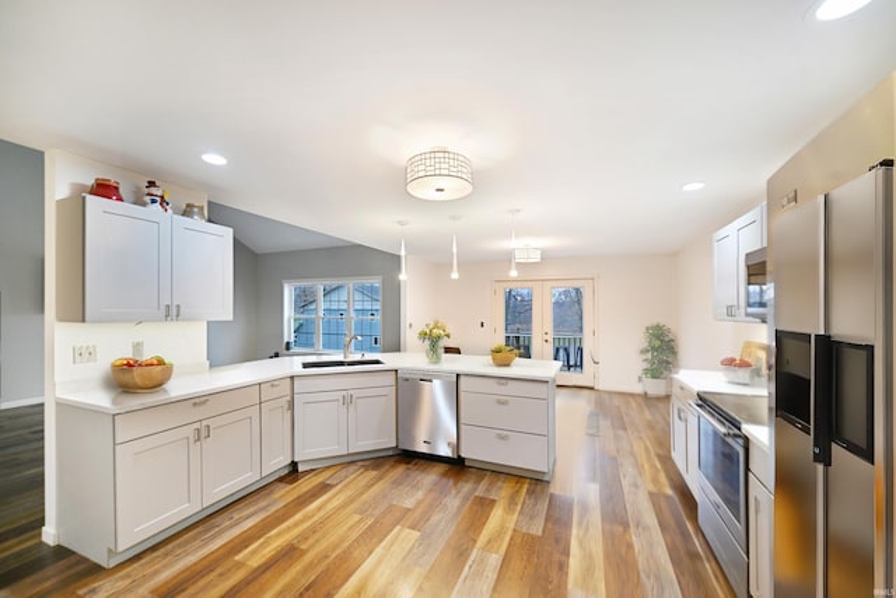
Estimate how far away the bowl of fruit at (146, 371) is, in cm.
215.0
